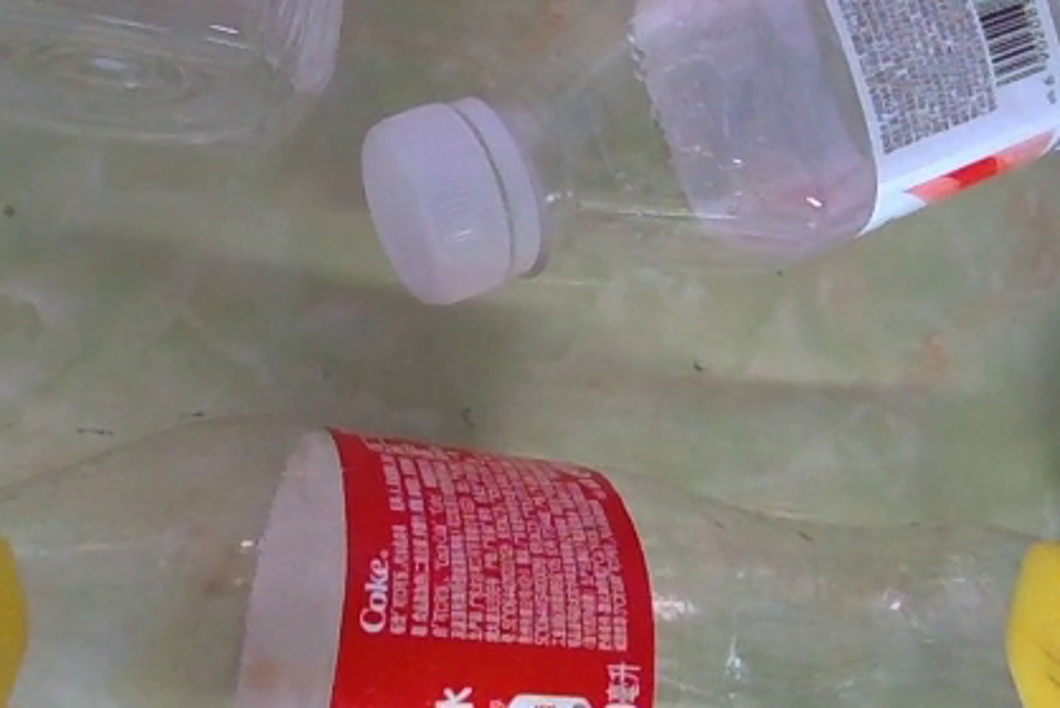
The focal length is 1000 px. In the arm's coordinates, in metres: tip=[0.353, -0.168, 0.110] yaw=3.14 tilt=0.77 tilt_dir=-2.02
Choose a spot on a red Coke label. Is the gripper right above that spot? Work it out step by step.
Red Coke label: pixel (462, 633)
Spot straight below the gripper: (388, 483)
Offset right in the image ≈ 0.008 m
Offset up in the image ≈ -0.019 m
Image right, in the arm's axes = (cos(yaw), sin(yaw)) = (cos(3.14), sin(3.14)) = (-1.000, 0.002)
Image up, in the arm's axes = (-sin(yaw), cos(yaw)) = (-0.002, -1.000)
Move = offset right × image right + offset up × image up = 0.008 × (-1.000, 0.002) + (-0.019) × (-0.002, -1.000) = (-0.008, 0.019) m
Goal = tip + move = (0.353, -0.168) + (-0.008, 0.019) = (0.345, -0.149) m
Distance to move = √((-0.008)² + 0.019²) = 0.021 m
Lined up (within 0.02 m)? 0.021 ≥ 0.02, so no
